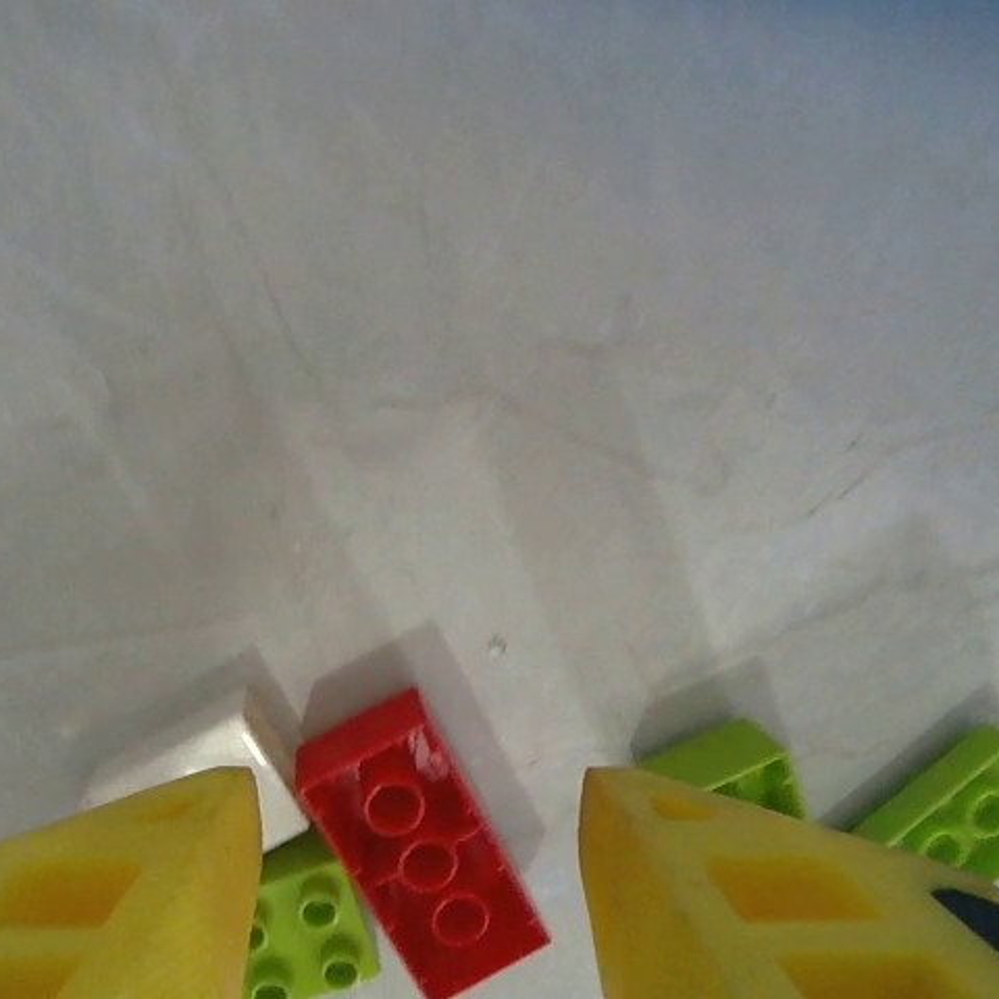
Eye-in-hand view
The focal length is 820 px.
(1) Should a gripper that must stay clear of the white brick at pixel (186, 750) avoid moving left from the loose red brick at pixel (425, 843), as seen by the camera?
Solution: Yes
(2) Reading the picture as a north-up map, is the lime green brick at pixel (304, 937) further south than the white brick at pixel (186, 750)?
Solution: Yes
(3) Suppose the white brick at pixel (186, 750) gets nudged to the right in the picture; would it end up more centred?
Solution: Yes
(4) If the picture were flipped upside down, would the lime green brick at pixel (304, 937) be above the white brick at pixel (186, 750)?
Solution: Yes
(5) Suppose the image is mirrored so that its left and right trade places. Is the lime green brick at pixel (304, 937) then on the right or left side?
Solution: Right
